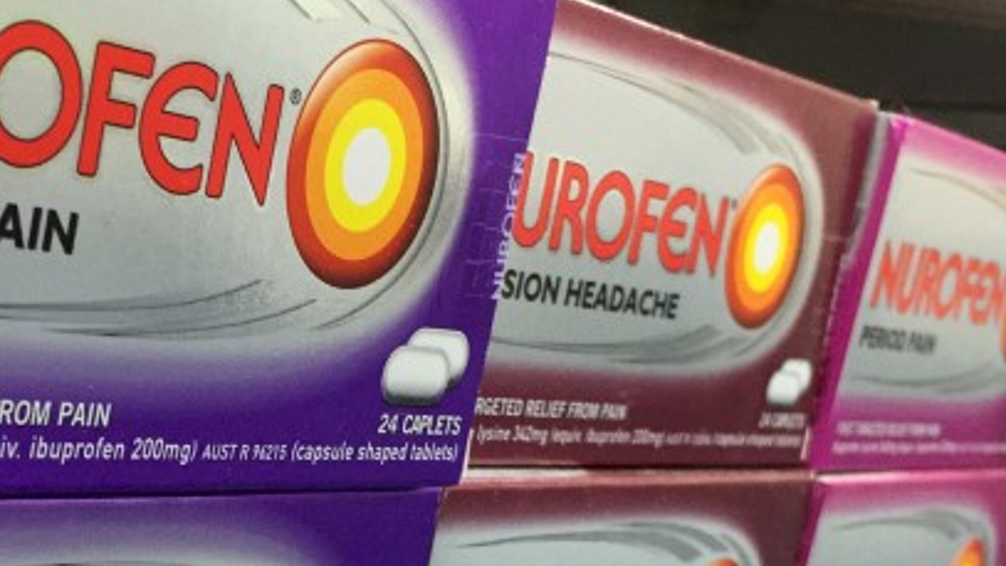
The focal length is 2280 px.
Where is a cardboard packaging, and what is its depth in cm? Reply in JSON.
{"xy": [666, 255], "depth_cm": 38.4}
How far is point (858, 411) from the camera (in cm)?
44.0
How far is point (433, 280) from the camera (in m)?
0.33
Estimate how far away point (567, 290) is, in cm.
36.8
